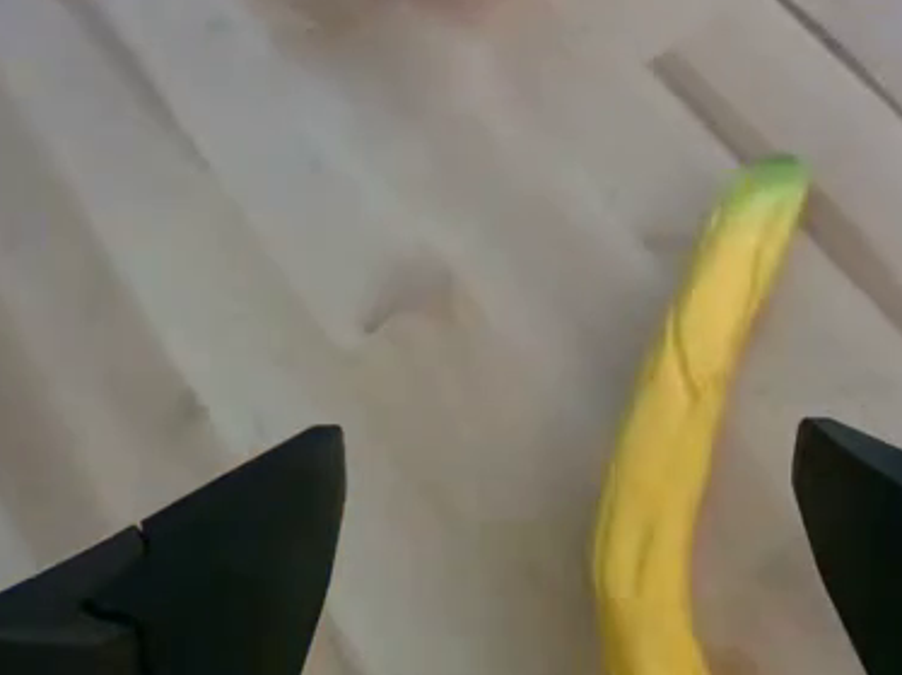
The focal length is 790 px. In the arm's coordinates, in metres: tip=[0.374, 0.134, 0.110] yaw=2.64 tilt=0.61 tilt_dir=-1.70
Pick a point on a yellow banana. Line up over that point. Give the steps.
Yellow banana: at (686, 483)
Spot straight below the gripper: (647, 481)
Offset right in the image ≈ 0.009 m
Offset up in the image ≈ -0.001 m
Image right, in the arm's axes = (cos(yaw), sin(yaw)) = (cos(2.64), sin(2.64)) = (-0.877, 0.481)
Image up, in the arm's axes = (-sin(yaw), cos(yaw)) = (-0.481, -0.877)
Move = offset right × image right + offset up × image up = 0.009 × (-0.877, 0.481) + (-0.001) × (-0.481, -0.877) = (-0.007, 0.005) m
Target = tip + move = (0.374, 0.134) + (-0.007, 0.005) = (0.367, 0.139) m
Length of the move = √((-0.007)² + 0.005²) = 0.009 m
Already lined up (within 0.02 m)? 0.009 < 0.02, so yes
